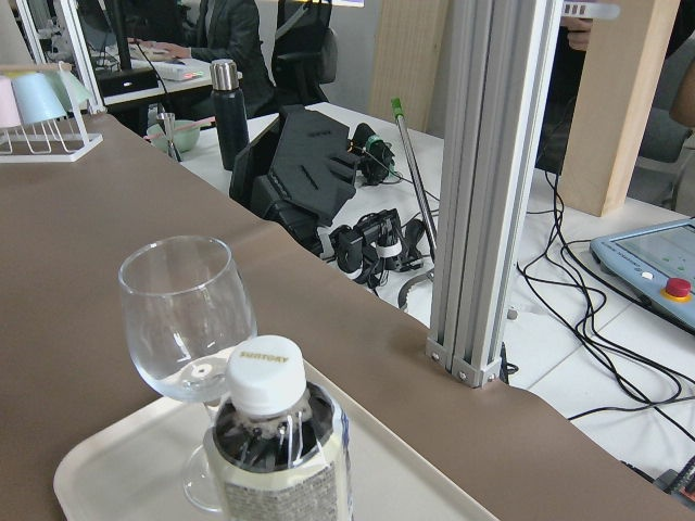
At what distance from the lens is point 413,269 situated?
0.804 m

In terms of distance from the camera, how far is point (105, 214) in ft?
2.606

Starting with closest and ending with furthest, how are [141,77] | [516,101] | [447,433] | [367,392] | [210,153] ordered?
[516,101], [447,433], [367,392], [210,153], [141,77]

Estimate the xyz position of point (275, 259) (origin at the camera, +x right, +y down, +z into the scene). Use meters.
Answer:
(-0.097, 0.001, 0.663)

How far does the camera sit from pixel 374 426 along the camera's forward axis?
422 mm

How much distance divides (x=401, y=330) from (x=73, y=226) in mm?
544

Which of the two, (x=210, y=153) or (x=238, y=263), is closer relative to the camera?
(x=238, y=263)

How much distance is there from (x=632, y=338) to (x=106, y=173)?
91.4 centimetres

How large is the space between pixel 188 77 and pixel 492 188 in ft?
6.484

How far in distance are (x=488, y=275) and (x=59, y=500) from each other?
37.4 centimetres

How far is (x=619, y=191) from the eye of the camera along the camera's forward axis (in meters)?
0.960

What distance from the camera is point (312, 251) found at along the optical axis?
82.0 cm

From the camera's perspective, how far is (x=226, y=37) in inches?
98.29

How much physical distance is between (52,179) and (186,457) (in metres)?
0.726

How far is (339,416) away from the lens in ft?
0.750

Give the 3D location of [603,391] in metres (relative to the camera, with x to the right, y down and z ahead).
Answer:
(0.299, 0.156, 0.589)

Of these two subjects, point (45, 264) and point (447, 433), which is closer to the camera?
point (447, 433)

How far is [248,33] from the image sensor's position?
97.26 inches

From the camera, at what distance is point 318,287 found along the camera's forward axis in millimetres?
608

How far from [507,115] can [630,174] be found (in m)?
0.764

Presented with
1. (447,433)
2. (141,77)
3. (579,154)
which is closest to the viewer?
(447,433)

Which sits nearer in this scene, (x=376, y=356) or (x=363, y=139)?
(x=376, y=356)

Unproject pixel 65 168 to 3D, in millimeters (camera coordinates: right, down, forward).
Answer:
(-547, -174, 968)
